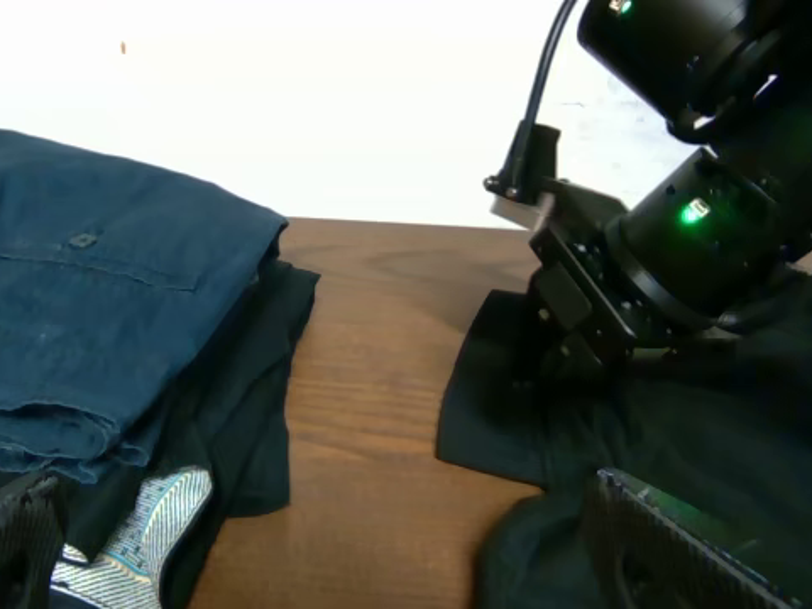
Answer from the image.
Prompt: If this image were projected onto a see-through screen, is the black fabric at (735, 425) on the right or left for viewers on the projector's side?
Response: Right

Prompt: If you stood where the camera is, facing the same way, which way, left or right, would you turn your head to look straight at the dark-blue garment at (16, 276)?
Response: Left

